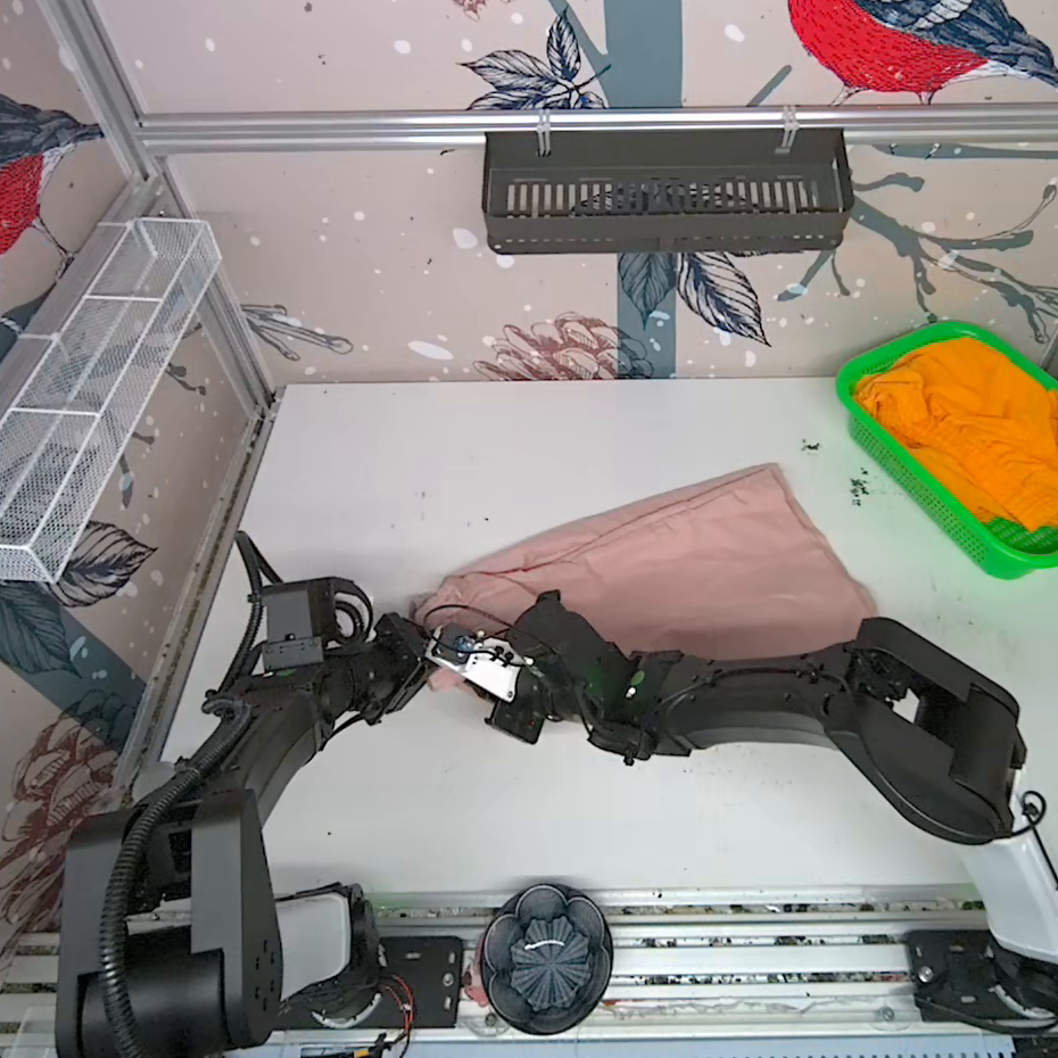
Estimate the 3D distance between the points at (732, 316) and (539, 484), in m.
0.371
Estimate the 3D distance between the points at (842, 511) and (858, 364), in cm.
21.5
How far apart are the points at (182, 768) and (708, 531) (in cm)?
68.1
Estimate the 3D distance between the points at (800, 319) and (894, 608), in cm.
43.8
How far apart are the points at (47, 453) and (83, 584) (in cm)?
19.8
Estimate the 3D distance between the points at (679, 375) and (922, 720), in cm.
76.8
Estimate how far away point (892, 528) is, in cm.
107.0
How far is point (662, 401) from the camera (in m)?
1.248
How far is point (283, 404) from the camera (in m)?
1.225
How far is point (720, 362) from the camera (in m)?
1.241
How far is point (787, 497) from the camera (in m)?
1.063
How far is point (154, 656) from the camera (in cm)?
100.7
